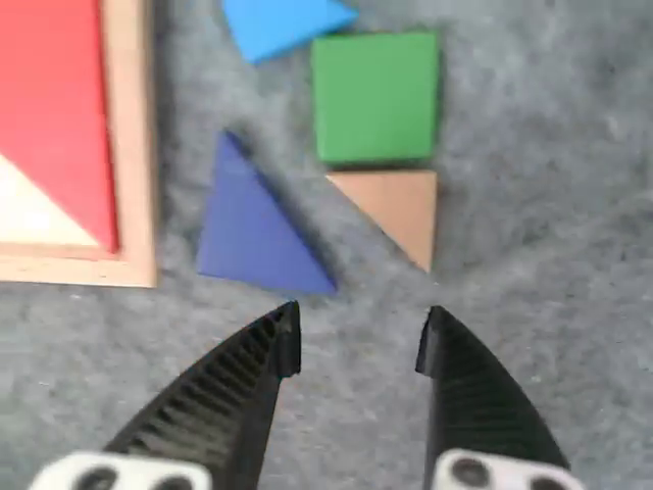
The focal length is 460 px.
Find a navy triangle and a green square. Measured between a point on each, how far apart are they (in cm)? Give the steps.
Navy triangle: pixel (251, 230), depth ≈ 14.5 cm
Green square: pixel (374, 98), depth ≈ 13.2 cm
Offset in the image plane ≈ 5.3 cm
Depth offset = 14.5 − 13.2 = 1.3 cm
Straight-line distance = √(offset in the image plane² + depth offset²) = √(5.3² + 1.3²) = 5.5 cm
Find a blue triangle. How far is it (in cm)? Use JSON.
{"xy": [282, 23], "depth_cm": 12.6}
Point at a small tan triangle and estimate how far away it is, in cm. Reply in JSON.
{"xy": [397, 209], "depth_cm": 14.5}
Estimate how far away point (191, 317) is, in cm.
16.5
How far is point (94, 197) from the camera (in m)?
0.14
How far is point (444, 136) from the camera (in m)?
0.14
